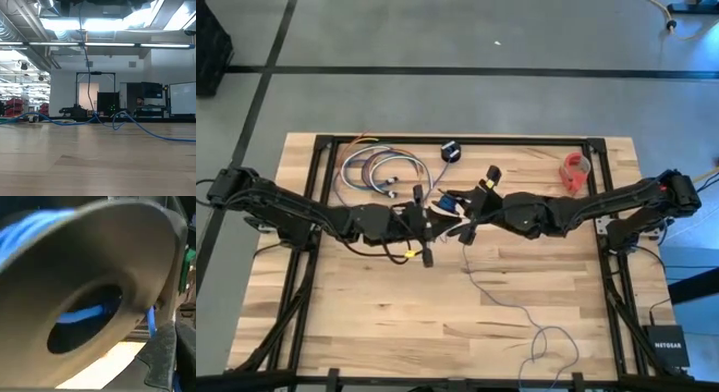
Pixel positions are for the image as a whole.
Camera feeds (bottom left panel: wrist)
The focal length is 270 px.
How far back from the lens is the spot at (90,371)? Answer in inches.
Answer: 19.3 inches
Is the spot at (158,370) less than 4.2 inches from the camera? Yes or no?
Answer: Yes
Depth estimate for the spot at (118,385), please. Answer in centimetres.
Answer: 6.0 centimetres
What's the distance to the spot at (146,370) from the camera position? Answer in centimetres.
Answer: 6.5 centimetres
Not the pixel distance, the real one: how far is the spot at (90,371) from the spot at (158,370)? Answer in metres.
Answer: 0.443 metres
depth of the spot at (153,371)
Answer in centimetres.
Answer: 6.5 centimetres
